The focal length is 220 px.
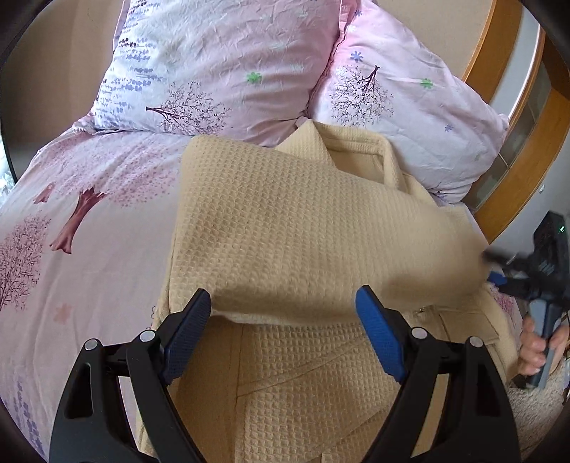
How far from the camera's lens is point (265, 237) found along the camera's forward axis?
141mm

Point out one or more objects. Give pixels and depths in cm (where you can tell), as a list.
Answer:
- cream waffle-knit jacket (303, 242): 14.6 cm
- pink sheet (82, 228)

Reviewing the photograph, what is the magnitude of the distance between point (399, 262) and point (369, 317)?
88 mm

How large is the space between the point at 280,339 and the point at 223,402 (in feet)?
0.205

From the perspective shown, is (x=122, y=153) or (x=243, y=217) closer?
(x=243, y=217)

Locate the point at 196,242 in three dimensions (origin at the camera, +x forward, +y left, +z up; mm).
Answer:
(127, 54, -6)

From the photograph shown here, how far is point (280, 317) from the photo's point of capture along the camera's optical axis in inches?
5.18

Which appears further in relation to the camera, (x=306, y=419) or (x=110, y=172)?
(x=110, y=172)

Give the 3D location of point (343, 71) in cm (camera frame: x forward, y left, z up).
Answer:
(30.3, -10.6, 28.3)

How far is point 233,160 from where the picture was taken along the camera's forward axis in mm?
163

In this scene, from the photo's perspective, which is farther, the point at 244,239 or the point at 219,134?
the point at 219,134

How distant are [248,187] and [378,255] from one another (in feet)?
0.365

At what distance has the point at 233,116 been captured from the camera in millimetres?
297

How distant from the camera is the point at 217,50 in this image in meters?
0.236

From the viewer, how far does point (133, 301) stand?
14.3 centimetres

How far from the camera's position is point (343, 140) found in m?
0.360

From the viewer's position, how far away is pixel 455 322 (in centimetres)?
20.6

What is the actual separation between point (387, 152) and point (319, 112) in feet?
0.473
